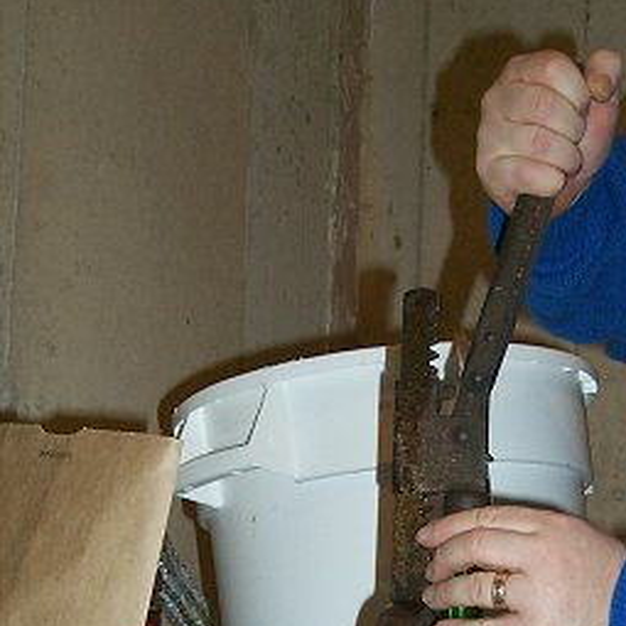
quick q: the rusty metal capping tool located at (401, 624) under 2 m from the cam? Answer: Yes.
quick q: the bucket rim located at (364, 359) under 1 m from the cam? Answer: No.
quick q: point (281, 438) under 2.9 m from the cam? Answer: Yes.
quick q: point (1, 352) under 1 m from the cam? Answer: No.
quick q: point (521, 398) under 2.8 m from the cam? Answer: Yes.
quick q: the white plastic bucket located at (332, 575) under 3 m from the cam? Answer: Yes.
